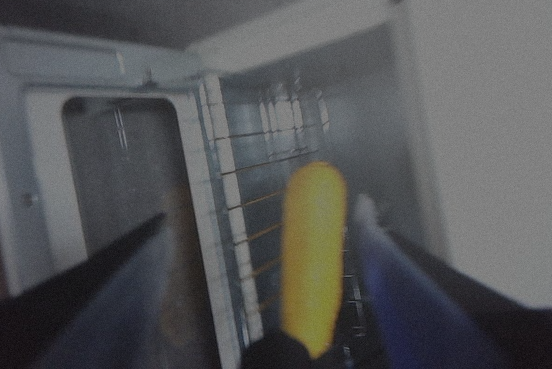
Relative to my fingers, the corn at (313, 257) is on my right.
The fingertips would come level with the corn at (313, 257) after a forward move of 130 mm.
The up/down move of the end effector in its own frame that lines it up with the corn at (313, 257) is 109 mm down.
